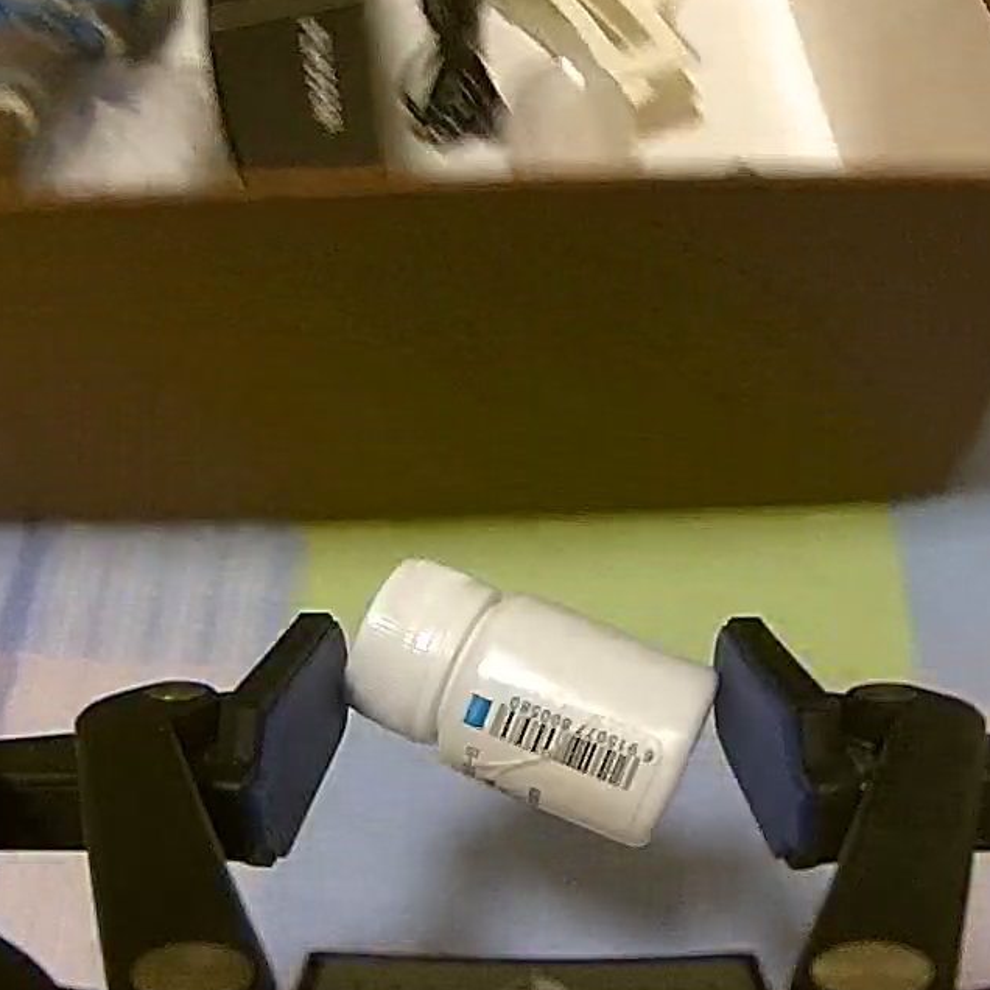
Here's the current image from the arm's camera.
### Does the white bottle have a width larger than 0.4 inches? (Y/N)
Y.

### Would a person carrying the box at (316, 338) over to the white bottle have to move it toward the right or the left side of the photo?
Right.

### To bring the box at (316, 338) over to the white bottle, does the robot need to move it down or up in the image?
Down.

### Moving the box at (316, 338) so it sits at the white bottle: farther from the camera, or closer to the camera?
Closer.

